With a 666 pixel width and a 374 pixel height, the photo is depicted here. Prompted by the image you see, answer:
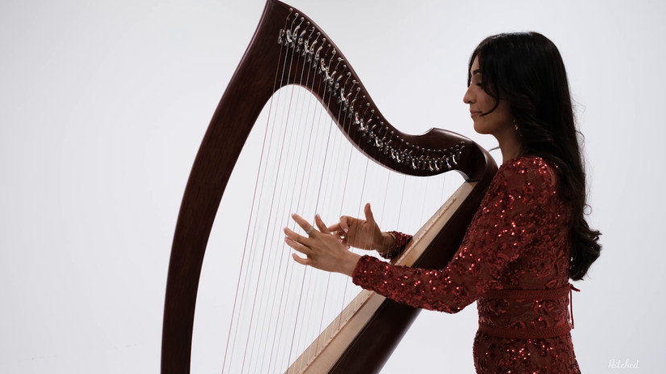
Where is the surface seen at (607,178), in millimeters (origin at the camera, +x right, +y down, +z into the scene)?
(1596, -50, 3392)

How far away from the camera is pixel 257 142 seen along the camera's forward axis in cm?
365

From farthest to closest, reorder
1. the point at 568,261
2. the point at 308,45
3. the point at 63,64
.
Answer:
1. the point at 63,64
2. the point at 568,261
3. the point at 308,45

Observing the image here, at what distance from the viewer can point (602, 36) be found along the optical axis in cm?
335

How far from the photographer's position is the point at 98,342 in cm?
324

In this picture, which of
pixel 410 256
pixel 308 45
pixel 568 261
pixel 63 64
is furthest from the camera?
pixel 63 64

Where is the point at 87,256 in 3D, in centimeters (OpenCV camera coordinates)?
(-138, 39, 328)

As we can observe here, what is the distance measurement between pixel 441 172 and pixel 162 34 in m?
2.31

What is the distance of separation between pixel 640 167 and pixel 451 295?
104 inches

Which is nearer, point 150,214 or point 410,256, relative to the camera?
point 410,256

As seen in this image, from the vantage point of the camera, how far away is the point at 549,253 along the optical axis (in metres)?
1.27

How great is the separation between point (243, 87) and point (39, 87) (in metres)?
2.53

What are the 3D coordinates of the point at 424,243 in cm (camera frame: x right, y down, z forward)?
(26, 16, 166)

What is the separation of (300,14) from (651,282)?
3.02 metres

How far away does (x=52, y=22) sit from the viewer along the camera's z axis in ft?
10.2

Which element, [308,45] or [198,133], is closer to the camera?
[308,45]

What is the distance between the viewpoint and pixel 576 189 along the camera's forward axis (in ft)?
4.07

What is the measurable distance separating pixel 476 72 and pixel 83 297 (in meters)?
2.75

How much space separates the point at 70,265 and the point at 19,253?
0.27 meters

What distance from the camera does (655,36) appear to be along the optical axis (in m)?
3.26

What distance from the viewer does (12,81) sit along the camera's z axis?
3023 millimetres

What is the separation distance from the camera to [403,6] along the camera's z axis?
3.82 meters

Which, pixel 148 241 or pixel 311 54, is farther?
pixel 148 241
